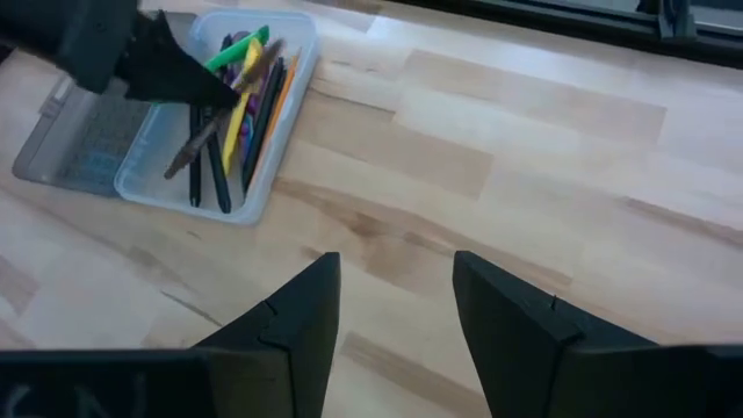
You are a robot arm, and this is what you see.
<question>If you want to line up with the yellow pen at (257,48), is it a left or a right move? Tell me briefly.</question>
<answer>Left, no doubt.</answer>
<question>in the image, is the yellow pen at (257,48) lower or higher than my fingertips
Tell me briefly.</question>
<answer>In the image, the yellow pen at (257,48) appears higher than the fingertips.</answer>
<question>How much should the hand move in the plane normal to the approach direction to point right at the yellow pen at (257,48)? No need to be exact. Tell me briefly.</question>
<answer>It's 12cm left and 7cm up.</answer>
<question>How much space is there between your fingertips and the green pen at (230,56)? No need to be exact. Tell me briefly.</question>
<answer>Around 34cm, I'd say.</answer>
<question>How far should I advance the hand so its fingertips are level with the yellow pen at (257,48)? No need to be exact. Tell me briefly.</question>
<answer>Roughly 30cm.</answer>
